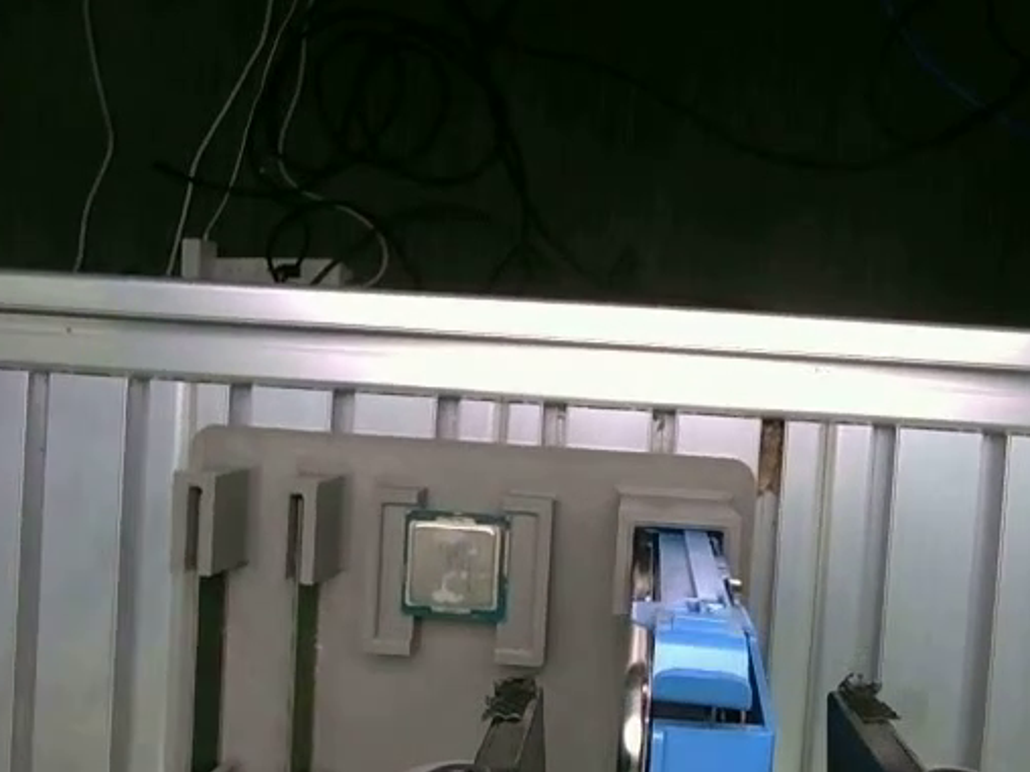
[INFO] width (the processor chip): 3.4 cm
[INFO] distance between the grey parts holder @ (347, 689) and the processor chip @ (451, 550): 7.0 cm
